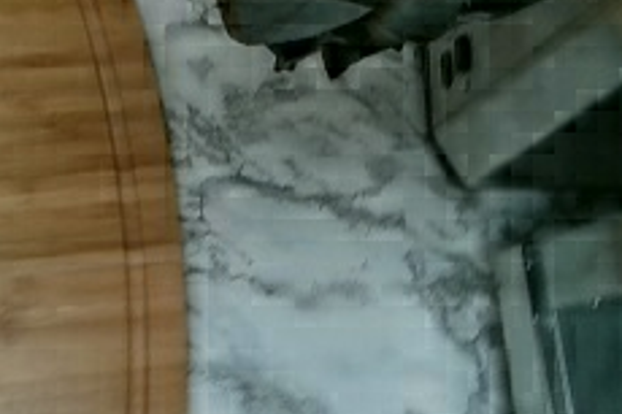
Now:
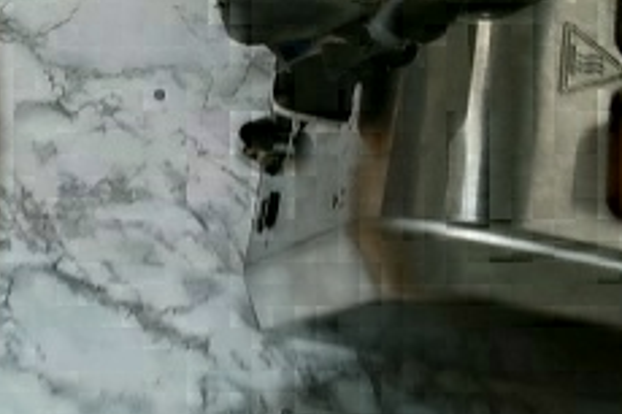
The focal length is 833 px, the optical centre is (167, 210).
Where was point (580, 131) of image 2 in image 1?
out of view
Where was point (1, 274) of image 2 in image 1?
[190, 191]
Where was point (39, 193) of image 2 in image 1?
[206, 108]
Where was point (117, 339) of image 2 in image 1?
[316, 232]
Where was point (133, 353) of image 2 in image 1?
[335, 242]
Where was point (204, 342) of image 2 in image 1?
[399, 218]
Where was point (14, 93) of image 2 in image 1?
[159, 19]
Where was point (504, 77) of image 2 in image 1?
out of view
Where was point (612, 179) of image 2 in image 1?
out of view
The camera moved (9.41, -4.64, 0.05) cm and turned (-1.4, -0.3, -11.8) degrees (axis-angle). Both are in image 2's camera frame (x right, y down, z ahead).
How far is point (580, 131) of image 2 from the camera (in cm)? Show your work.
Match in image 1: out of view, so can't triangulate
Depth ~ 24.1 cm
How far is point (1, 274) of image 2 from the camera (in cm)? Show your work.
Match in image 1: (190, 191)
Lens distortion: small
Corrected for the turn = (190, 191) rotated by (1.4, 0.3, 11.8) degrees = (200, 176)
Parallax in x = 200 - 1 = 199 px
Pixels from centre = 200 - 167 = 33 px
Depth = (focal length * move right - pixels from centre * move ahead) / parallax = (833 * 9.41 - 33 * 0.05) / 199 = (7838.53 - 1.65) / 199 = 7836.88 / 199 = 39.4 cm
